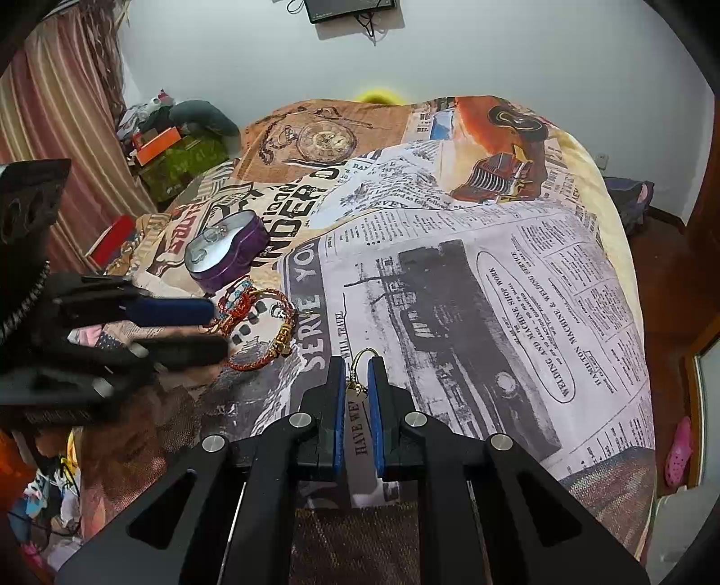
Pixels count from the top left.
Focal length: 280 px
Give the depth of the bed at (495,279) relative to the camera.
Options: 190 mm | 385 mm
190 mm
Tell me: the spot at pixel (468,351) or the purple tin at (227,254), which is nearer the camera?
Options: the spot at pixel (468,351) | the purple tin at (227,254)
the spot at pixel (468,351)
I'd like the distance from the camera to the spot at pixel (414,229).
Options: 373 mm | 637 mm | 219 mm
219 mm
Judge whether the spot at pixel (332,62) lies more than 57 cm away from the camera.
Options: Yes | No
Yes
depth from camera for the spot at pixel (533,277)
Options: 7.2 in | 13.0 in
7.2 in
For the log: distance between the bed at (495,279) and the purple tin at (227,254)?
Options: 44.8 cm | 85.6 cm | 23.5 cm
23.5 cm
